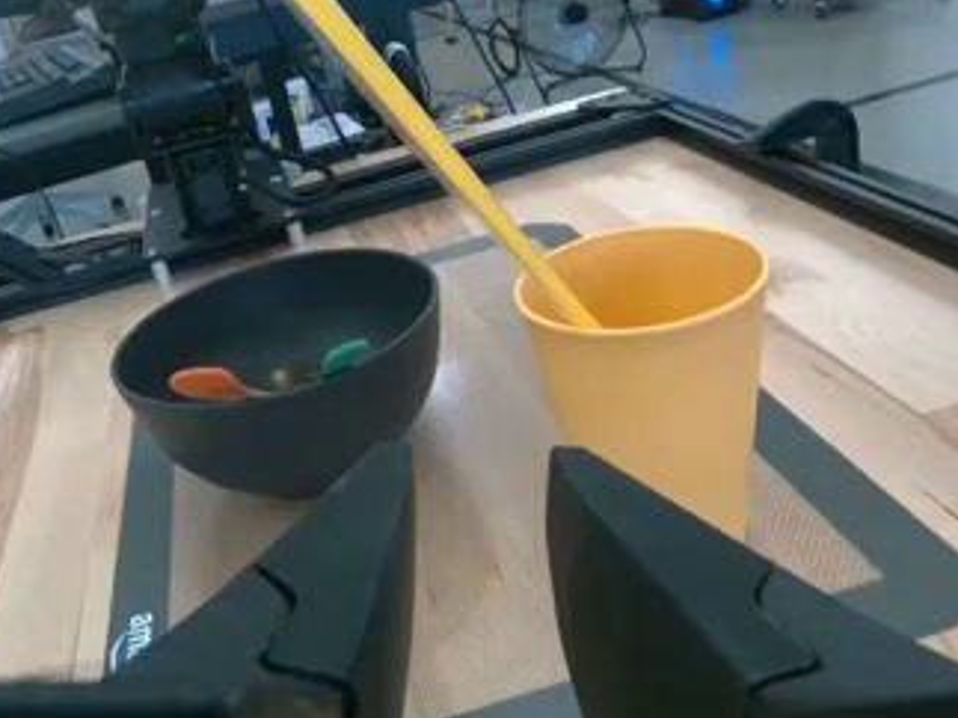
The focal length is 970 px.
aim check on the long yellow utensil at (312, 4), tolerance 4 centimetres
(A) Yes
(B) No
B
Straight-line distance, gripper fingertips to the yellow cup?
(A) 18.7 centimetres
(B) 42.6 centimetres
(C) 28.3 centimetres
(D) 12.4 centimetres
A
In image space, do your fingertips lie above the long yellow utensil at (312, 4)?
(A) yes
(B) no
B
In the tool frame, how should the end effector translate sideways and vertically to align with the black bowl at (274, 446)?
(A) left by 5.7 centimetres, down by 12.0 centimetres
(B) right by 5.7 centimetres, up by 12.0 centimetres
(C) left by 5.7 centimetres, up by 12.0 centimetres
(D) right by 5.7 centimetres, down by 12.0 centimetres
A
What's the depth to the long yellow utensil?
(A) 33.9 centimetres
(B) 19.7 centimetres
B
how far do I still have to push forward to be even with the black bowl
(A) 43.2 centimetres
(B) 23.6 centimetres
B
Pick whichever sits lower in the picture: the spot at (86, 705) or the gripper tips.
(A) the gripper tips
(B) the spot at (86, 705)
B
